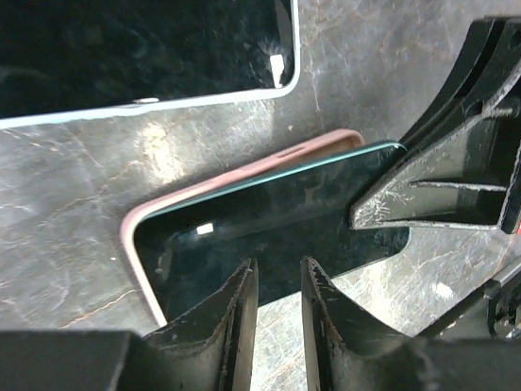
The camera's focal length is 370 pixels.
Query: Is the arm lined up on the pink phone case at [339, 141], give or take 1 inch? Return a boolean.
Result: false
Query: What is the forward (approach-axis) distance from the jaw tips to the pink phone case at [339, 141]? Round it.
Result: The pink phone case at [339, 141] is 0.09 metres ahead.
